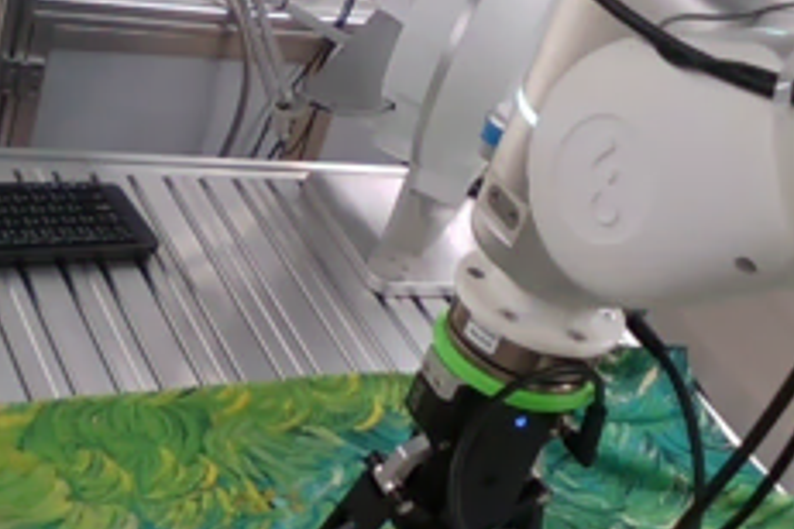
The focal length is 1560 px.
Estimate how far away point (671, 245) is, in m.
0.54
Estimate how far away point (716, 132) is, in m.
0.52
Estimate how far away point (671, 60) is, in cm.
53.4
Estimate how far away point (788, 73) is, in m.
0.50
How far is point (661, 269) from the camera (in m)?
0.55
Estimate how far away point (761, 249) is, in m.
0.52
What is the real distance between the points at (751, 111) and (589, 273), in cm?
8.9
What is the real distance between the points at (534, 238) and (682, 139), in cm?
21.0
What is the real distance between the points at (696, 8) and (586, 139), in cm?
10.7
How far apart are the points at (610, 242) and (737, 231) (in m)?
0.05
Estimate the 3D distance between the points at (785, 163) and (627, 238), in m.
0.07
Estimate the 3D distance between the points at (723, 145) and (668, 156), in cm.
2.1
